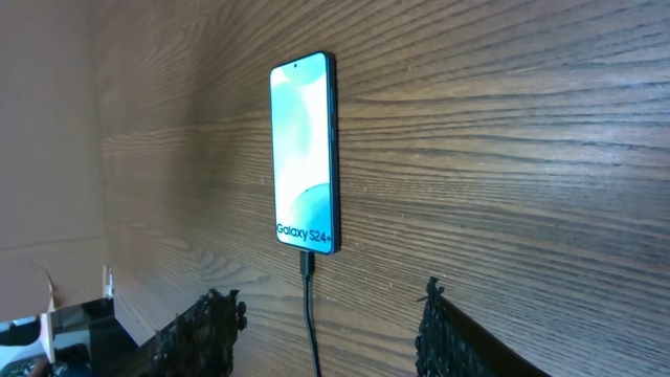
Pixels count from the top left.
Q1. Say whether the arm needs to shift left or right to align with the phone at 304,97.
A1. left

Q2. Do the fingers need to come up or go down in the wrist cam's view to aim at the phone at 304,97?
A2. up

Q3. How much reach is still needed along the approach axis to get level with the phone at 304,97?
A3. 0.207 m

